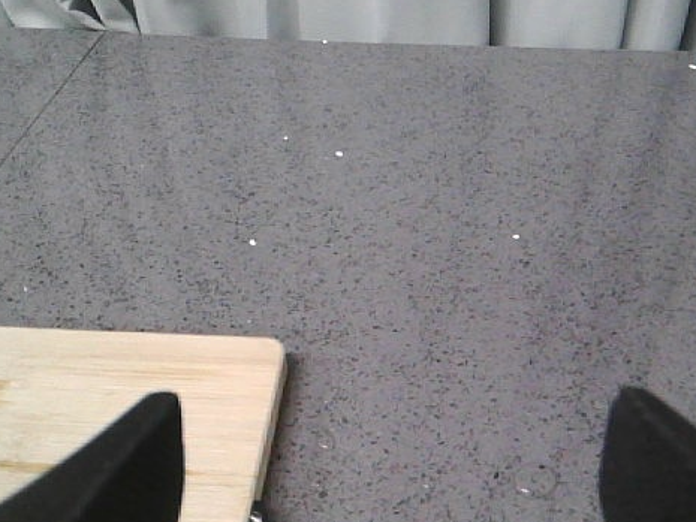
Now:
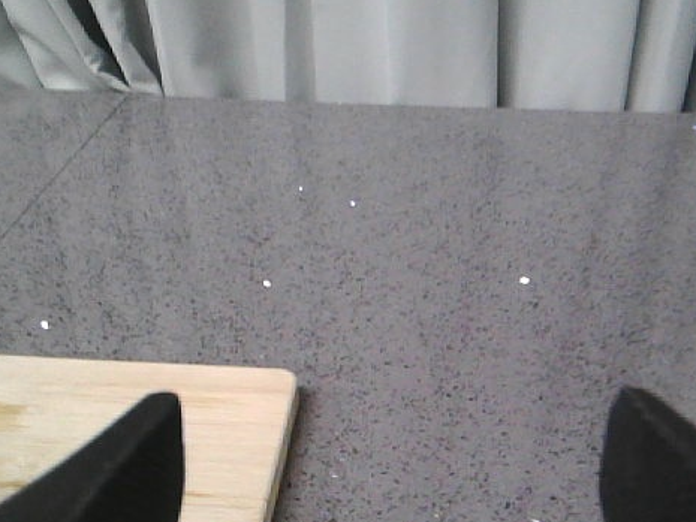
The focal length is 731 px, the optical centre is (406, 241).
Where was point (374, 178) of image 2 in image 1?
[362, 126]
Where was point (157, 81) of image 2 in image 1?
[133, 19]
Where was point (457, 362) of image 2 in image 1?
[447, 325]
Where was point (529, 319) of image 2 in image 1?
[519, 278]
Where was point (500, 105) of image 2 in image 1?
[492, 44]
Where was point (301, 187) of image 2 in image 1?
[286, 136]
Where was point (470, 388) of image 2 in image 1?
[460, 352]
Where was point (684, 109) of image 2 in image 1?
[682, 48]
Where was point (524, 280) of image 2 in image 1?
[515, 236]
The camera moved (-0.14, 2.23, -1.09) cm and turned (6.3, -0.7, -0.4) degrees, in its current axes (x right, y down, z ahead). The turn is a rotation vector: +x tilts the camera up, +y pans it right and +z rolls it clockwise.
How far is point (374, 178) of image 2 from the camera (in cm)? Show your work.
Match in image 1: (362, 126)
Lens distortion: small
Corrected for the turn = (362, 126) rotated by (-6.3, 0.7, 0.4) degrees = (372, 207)
Parallax in y = 207 - 178 = 29 px
Pixels from centre = 207 - 241 = -34 px
Depth = (focal length * move down - pixels from centre * move ahead) / parallax = (731 * 2.23 - (-34) * (-1.09)) / 29 = (1630.13 - 37.06) / 29 = 1593.07 / 29 = 54.9 cm
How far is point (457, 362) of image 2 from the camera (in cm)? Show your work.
Match in image 1: (447, 325)
Lens distortion: small
Corrected for the turn = (447, 325) rotated by (-6.3, 0.7, 0.4) degrees = (456, 408)
Parallax in y = 408 - 362 = 46 px
Pixels from centre = 408 - 241 = 167 px
Depth = (focal length * move down - pixels from centre * move ahead) / parallax = (731 * 2.23 - 167 * (-1.09)) / 46 = (1630.13 - (-182.03)) / 46 = 1812.16 / 46 = 39.4 cm
